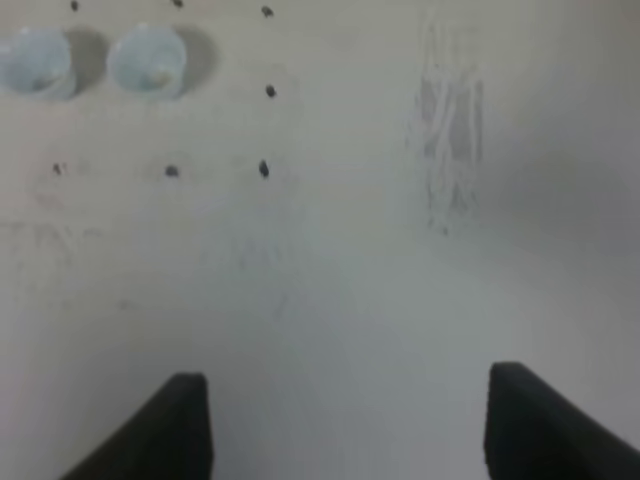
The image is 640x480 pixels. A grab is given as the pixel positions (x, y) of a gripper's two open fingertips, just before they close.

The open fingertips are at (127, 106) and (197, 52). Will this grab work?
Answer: Yes

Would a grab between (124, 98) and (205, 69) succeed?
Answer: Yes

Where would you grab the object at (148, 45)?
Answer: [[121, 103], [199, 49]]

